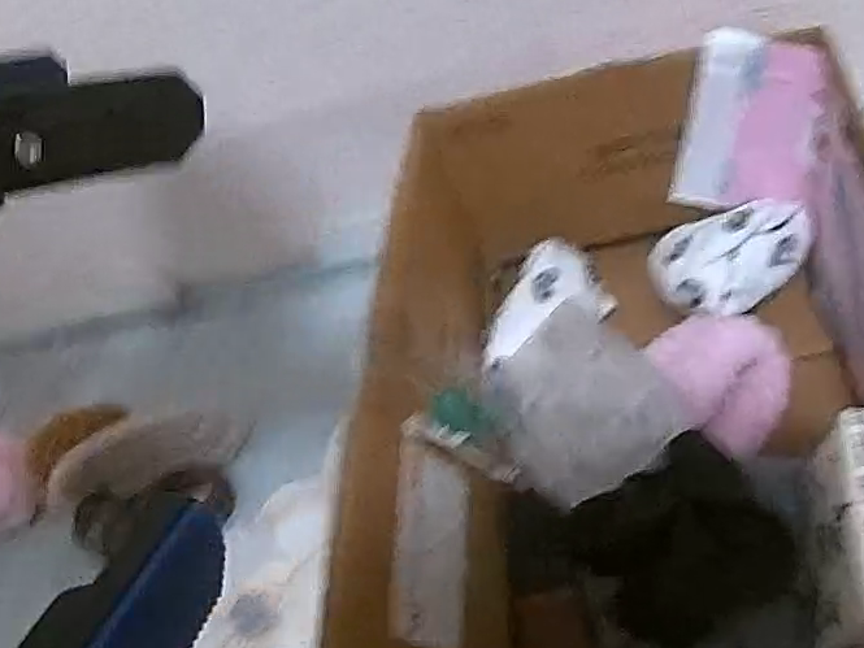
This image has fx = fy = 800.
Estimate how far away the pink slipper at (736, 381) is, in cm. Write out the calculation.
Physical size: about 4.9 cm
Endpoints: (697, 317), (771, 437)
Size in pixels = sqrt((771 - 697)^2 + (437 - 317)^2) = 141 px
Depth = focal length * physical size / size in pixels = 800 * 4.9 / 141 = 27.8 cm
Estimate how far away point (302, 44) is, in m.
0.328
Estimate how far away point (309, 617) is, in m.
0.285
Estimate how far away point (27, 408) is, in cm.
41.4
